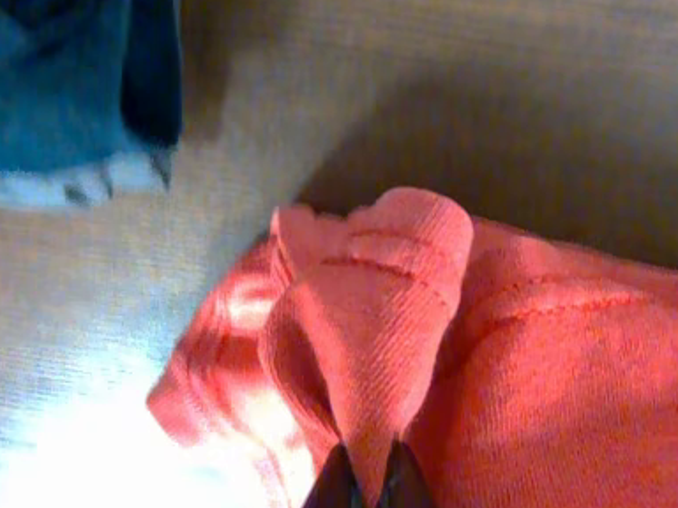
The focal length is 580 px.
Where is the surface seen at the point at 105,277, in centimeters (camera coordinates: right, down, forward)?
(-8.3, 0.9, 20.9)

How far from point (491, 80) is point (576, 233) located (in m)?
0.05

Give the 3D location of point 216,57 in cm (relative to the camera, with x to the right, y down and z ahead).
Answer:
(-3.7, -5.9, 17.7)

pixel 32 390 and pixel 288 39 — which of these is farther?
pixel 32 390

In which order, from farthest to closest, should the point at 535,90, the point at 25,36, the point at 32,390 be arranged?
the point at 32,390 > the point at 535,90 > the point at 25,36

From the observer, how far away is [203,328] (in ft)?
0.63

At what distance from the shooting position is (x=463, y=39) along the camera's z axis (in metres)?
0.16

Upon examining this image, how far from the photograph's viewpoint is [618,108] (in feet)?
0.52

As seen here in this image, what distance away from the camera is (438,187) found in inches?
6.97

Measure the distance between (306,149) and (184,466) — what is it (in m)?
0.14

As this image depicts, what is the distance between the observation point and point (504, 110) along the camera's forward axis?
0.17 metres

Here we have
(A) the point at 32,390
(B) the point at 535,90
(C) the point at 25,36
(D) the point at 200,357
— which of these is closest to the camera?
(C) the point at 25,36

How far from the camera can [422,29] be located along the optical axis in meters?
0.16

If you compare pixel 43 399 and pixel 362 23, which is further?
pixel 43 399

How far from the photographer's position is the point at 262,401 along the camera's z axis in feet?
0.62

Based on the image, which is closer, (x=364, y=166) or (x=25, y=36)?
(x=25, y=36)

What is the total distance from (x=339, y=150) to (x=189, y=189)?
0.170 feet

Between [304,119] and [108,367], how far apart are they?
12.2 cm

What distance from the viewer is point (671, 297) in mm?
169

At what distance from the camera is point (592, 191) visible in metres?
0.17

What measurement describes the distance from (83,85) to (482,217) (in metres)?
0.12

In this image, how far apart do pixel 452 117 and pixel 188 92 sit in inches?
3.23

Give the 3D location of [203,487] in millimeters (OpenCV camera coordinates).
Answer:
(-54, 94, 231)
